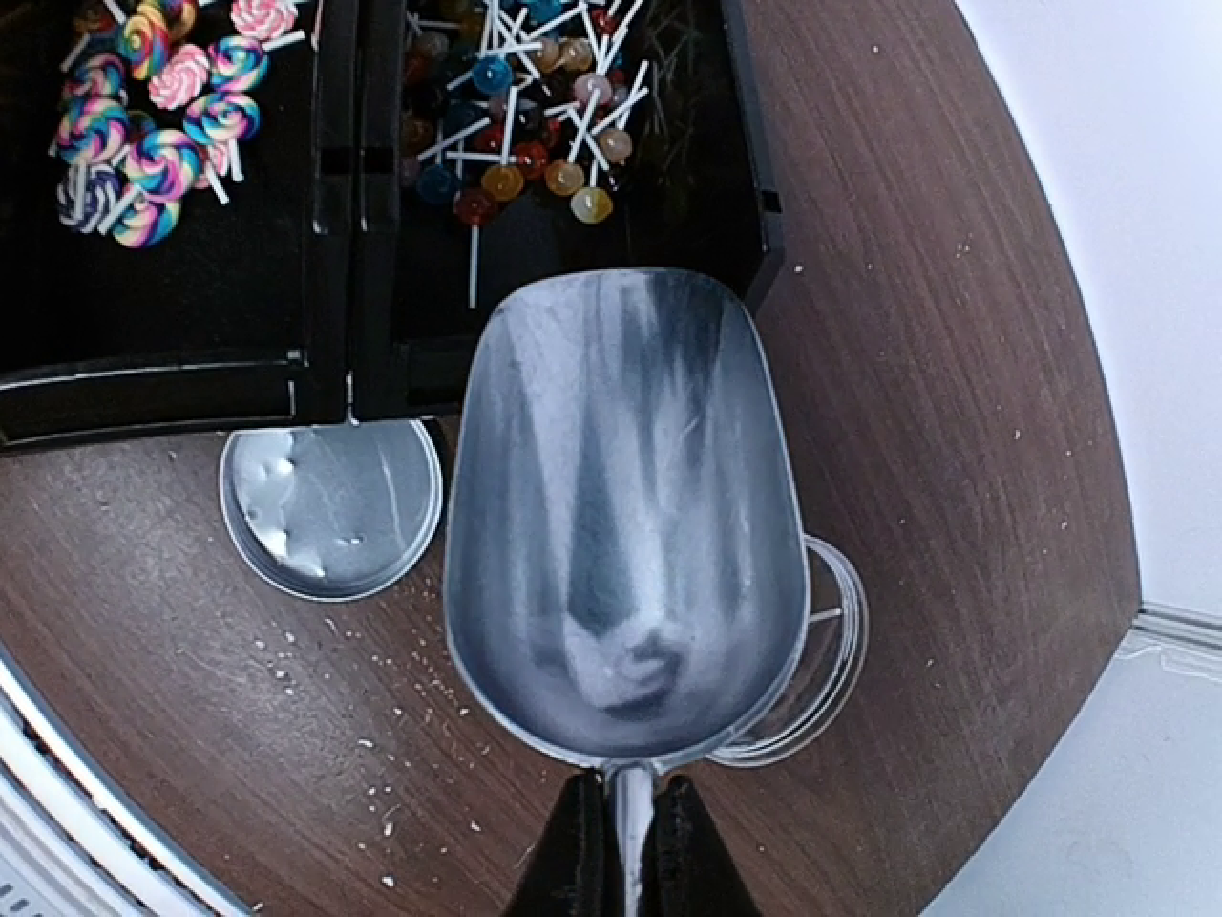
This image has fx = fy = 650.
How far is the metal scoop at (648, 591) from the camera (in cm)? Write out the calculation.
True size ≈ 6.0 cm
Edges: (445, 591), (808, 591)
Apparent size = 808 - 445 = 363 px
Depth = focal length · true size / apparent size = 650 · 6.0 / 363 = 10.7 cm
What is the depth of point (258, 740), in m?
0.227
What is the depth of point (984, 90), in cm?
38.6
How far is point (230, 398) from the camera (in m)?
0.151
